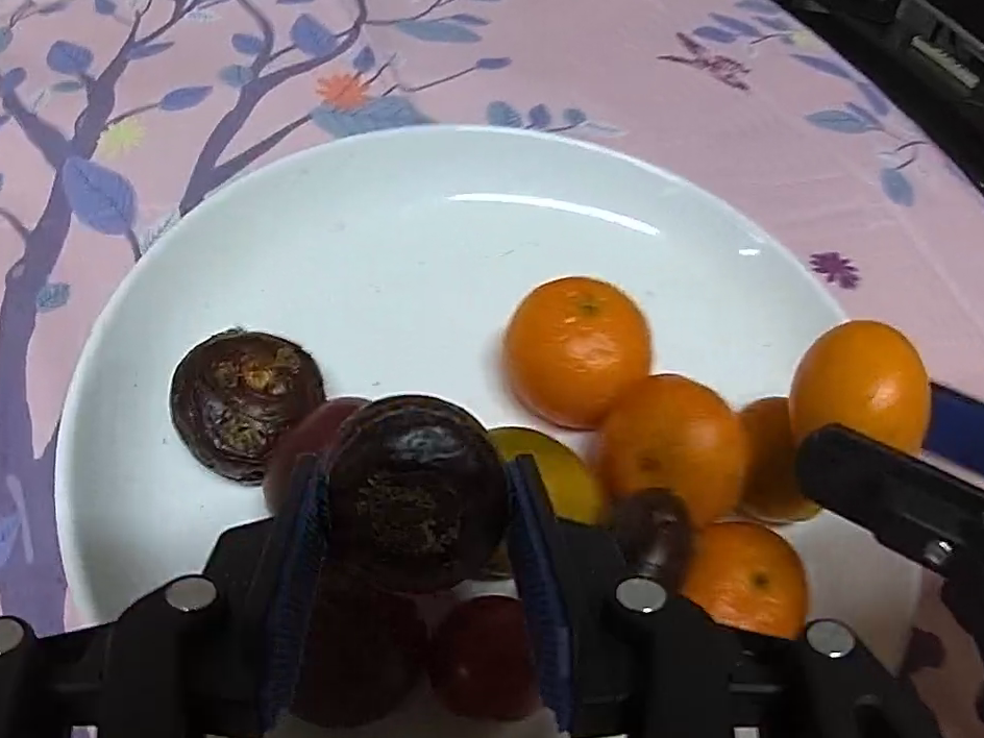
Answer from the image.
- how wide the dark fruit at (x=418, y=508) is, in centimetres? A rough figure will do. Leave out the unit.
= 3
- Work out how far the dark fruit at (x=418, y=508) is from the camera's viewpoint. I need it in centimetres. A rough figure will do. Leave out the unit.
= 10
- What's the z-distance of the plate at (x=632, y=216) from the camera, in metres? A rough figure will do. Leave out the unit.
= 0.24
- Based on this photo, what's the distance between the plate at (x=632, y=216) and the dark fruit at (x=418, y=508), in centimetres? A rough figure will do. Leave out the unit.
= 18
